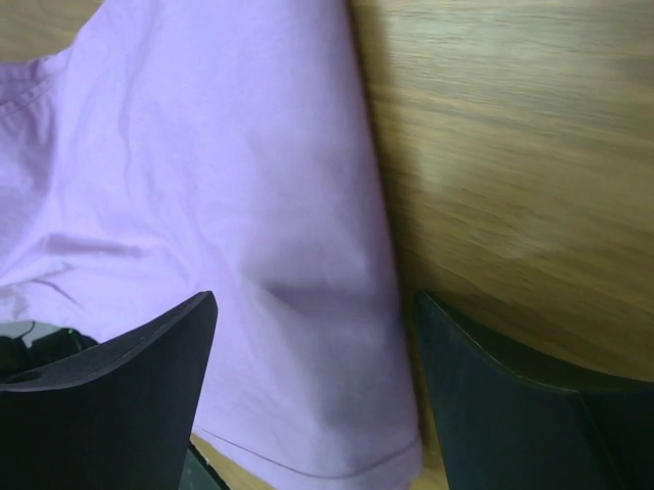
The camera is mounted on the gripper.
Relative to the camera, the point at <575, 115> sits at a depth of 9.9 cm.
Between the point at <179, 200> and the point at <243, 262>, the distance is 6.5 cm.
When the point at <243, 262> and the point at <171, 372> are compared by distance to the camera, the closer is the point at <171, 372>.
In this image, the depth of the point at <546, 245> is roughly 11.4 cm.
